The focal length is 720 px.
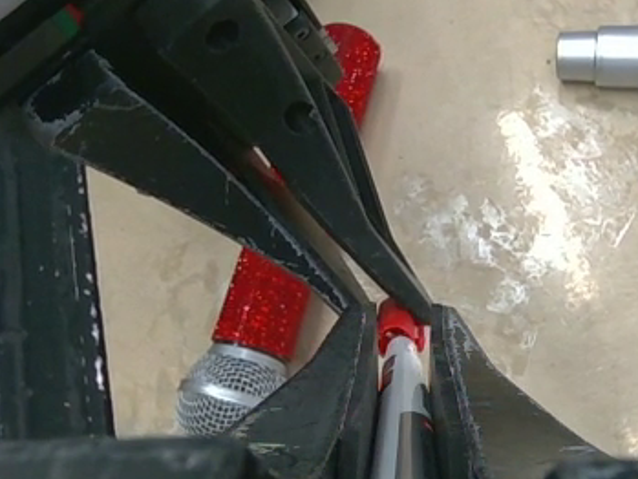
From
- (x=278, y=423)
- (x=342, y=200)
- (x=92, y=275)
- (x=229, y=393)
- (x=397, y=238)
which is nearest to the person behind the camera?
(x=278, y=423)

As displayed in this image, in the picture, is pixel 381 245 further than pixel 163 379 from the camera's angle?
No

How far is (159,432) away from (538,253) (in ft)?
0.69

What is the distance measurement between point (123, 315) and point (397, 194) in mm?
163

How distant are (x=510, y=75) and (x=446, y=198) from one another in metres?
0.08

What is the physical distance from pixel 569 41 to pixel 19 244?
0.33 metres

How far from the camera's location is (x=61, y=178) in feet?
1.50

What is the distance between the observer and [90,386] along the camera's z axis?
0.40 meters

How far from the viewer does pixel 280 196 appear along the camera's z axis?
20.0cm

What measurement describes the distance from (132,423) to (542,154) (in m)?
0.25

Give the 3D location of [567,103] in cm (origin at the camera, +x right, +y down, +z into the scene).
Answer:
(13.3, -7.3, 37.1)

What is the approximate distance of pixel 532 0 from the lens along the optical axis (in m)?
0.40

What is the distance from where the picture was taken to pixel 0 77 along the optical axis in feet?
0.51

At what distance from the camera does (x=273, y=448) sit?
3.08 inches

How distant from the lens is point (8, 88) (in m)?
0.15

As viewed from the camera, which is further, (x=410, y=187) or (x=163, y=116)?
(x=410, y=187)

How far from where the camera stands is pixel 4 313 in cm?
42.7

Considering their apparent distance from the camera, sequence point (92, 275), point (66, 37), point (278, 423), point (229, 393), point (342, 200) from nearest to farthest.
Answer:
point (278, 423), point (66, 37), point (342, 200), point (229, 393), point (92, 275)

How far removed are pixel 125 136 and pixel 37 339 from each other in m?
0.29

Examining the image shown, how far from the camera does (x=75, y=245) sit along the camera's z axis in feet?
1.42

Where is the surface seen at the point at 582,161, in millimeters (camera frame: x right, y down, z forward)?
(135, -40, 356)

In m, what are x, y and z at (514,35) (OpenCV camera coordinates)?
(0.111, -0.116, 0.397)
